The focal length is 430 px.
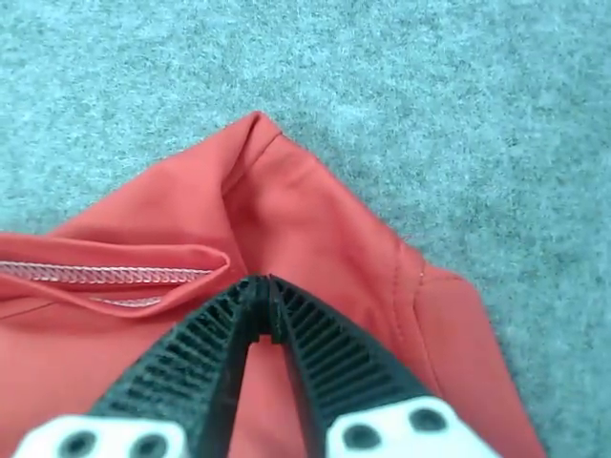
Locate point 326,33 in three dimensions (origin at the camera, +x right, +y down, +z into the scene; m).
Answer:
(0.010, -0.070, 0.161)

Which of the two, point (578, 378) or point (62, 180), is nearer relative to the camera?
point (578, 378)

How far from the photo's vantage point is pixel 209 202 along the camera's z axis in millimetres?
141

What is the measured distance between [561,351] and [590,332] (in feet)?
0.03

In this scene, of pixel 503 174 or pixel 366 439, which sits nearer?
pixel 366 439

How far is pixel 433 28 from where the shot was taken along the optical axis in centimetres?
15.5

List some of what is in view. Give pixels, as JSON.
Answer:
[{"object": "stitched hem", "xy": [106, 275]}, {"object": "red shirt", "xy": [315, 219]}]

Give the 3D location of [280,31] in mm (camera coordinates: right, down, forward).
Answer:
(-7, -72, 163)

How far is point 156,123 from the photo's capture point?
0.534ft

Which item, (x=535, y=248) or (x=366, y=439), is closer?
(x=366, y=439)

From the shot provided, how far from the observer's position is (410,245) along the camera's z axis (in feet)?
0.47

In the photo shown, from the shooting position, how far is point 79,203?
16.1cm

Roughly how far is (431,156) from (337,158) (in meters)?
0.03

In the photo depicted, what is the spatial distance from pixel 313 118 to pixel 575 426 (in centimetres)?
12.8

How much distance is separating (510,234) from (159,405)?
0.11 metres

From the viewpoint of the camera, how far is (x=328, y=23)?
16.1cm

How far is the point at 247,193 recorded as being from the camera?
145mm

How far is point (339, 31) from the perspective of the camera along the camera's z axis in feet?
0.53
